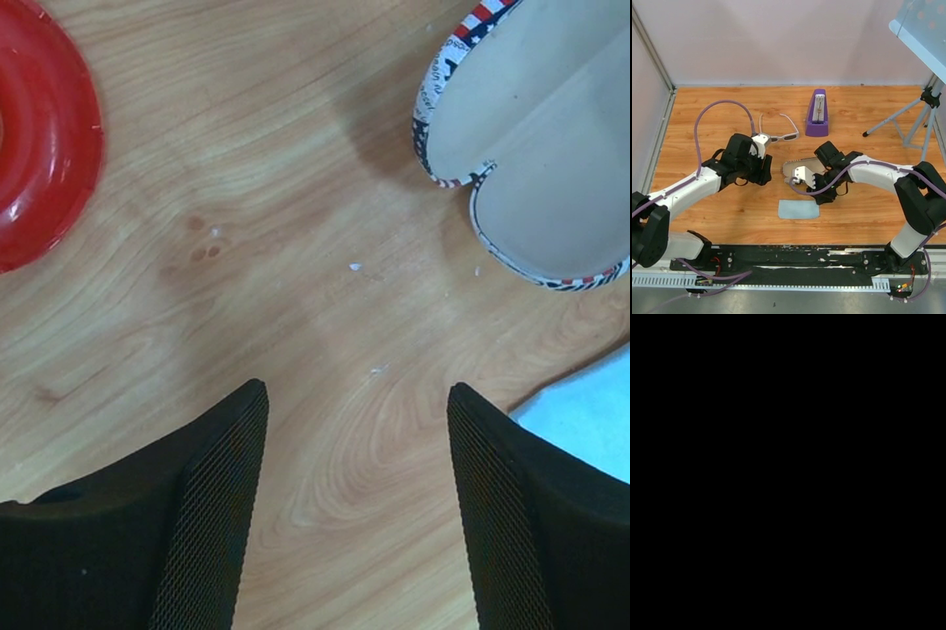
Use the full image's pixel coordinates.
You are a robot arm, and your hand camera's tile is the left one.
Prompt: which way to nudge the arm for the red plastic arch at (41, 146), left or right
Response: left

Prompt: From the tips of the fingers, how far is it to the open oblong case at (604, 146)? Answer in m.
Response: 0.144

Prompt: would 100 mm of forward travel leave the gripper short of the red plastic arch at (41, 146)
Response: no

